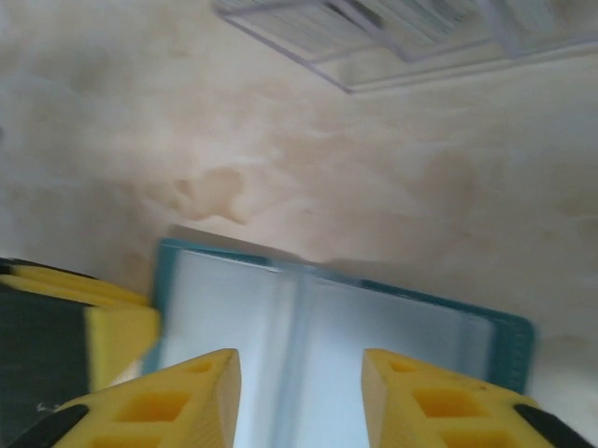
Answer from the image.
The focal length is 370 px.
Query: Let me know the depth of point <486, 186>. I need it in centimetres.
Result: 13.3 centimetres
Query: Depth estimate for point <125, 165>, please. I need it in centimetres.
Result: 19.9 centimetres
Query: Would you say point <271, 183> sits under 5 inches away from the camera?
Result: no
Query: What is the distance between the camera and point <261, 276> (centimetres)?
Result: 16.5 centimetres
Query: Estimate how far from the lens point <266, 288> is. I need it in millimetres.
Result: 164 millimetres
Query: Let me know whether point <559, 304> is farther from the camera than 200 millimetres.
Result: no
